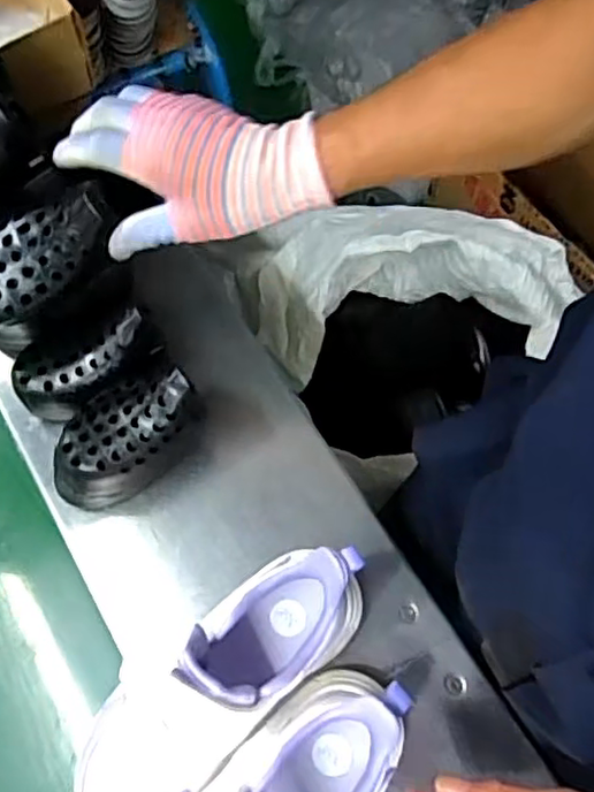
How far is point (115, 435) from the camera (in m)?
0.565
